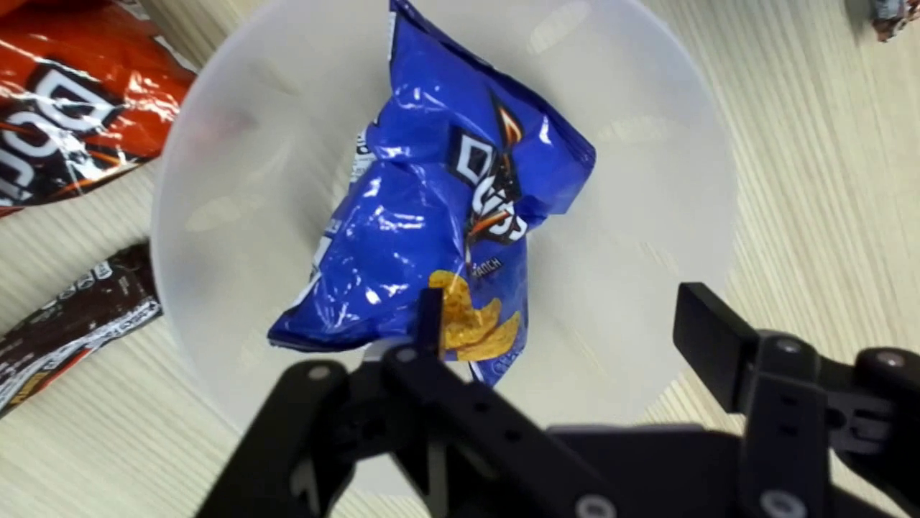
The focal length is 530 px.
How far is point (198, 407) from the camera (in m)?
0.289
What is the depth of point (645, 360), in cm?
26.0
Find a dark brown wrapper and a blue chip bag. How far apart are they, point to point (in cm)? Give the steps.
Dark brown wrapper: at (78, 317), depth ≈ 23.4 cm
Blue chip bag: at (431, 186), depth ≈ 16.8 cm
Offset across the image ≈ 16.8 cm
Depth offset = 23.4 - 16.8 = 6.6 cm
Straight-line distance = sqrt(offset across the image^2 + depth offset^2) = sqrt(16.8^2 + 6.6^2) = 18.0 cm
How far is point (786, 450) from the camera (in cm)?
8.1
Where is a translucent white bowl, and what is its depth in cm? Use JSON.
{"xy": [647, 215], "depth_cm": 24.2}
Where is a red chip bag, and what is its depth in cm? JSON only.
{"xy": [78, 93], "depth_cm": 17.7}
